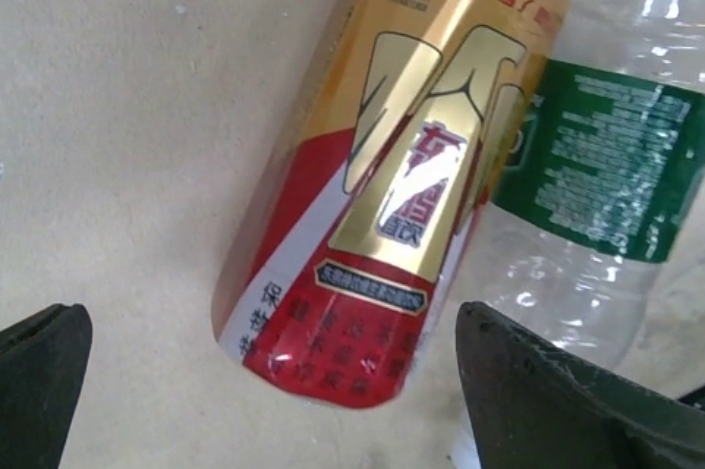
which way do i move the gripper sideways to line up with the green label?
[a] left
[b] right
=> b
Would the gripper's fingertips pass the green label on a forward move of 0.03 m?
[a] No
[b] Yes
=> a
